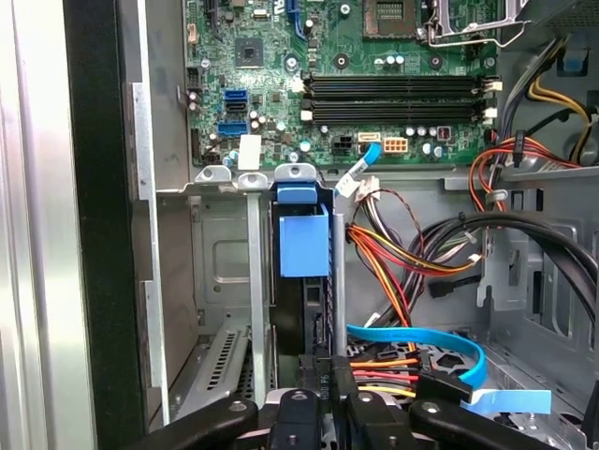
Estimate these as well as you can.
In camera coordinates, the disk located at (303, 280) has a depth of 16.4 centimeters.
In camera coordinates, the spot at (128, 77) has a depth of 13.8 centimeters.
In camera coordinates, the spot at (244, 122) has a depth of 28.6 centimeters.
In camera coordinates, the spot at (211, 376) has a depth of 22.6 centimeters.
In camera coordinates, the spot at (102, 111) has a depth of 13.5 centimeters.
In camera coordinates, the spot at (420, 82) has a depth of 28.7 centimeters.
